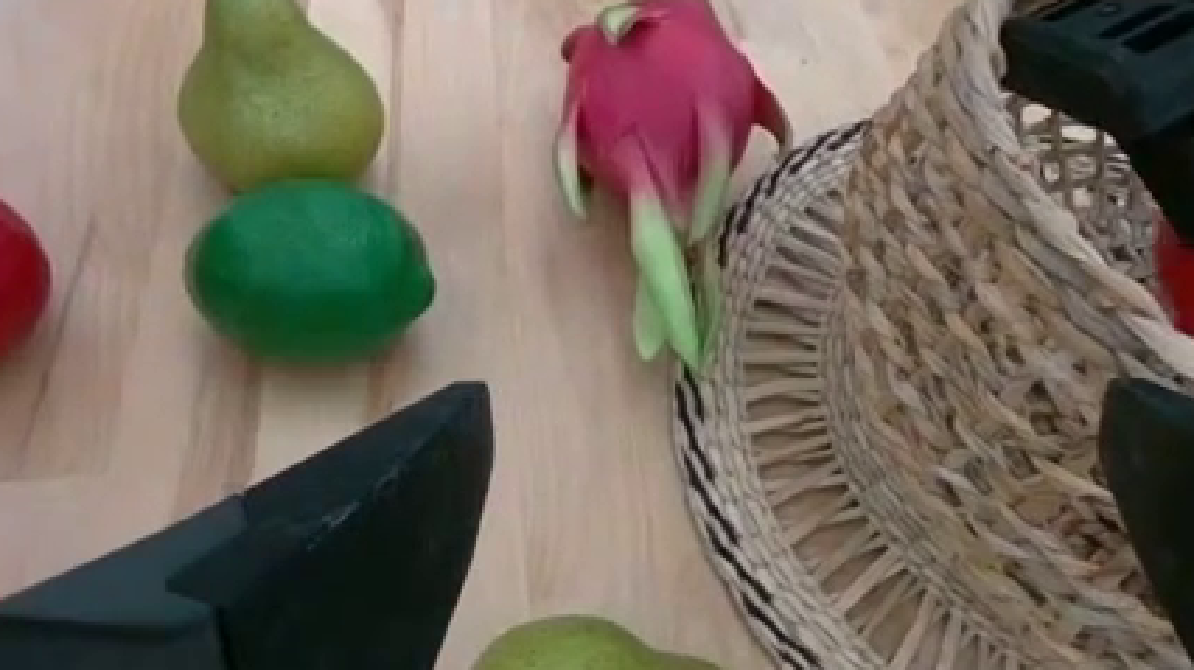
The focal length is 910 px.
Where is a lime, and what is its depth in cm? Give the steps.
Pixel: (306, 264)
Endpoints: (186, 270), (430, 270)
Apparent size = 430 - 186 = 244 px
Actual size ≈ 8.3 cm
Depth = focal length * actual size / apparent size = 910 * 8.3 / 244 = 31.0 cm
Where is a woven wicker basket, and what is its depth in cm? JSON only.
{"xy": [943, 312], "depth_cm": 25.8}
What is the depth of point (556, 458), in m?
0.348
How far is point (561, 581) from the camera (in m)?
0.322
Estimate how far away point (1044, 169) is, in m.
0.480
